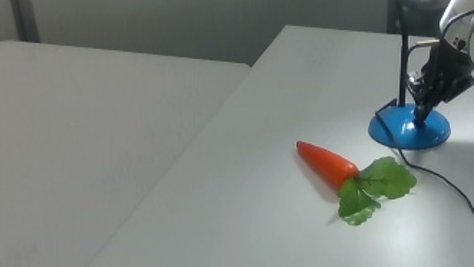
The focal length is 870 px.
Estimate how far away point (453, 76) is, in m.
1.324
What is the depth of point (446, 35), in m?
1.276
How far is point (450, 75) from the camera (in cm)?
132.3
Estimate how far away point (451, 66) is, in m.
1.309
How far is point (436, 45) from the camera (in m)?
1.315
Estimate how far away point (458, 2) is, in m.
1.239
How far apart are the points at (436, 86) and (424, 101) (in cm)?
4.7
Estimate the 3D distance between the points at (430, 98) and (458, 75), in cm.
7.5
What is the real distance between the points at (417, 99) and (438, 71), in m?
0.072
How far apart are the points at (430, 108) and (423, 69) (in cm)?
8.8
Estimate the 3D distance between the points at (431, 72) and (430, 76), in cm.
0.8
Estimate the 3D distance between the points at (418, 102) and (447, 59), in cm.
10.6
